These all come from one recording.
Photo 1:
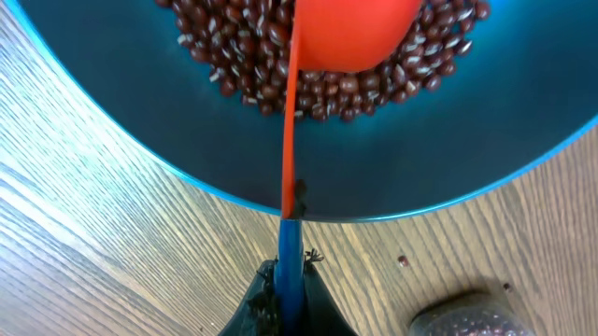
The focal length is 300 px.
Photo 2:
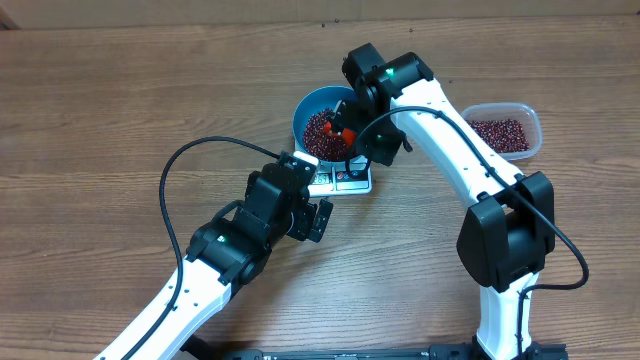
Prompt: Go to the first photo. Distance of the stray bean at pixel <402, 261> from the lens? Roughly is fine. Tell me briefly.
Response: About 24 cm.

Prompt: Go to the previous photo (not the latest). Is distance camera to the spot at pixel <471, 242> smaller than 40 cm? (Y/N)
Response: Y

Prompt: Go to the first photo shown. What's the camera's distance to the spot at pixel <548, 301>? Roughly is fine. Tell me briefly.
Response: About 27 cm from the camera.

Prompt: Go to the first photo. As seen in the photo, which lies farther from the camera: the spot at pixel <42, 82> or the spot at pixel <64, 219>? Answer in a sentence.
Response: That's the spot at pixel <64, 219>.

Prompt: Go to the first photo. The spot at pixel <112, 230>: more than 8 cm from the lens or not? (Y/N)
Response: Y

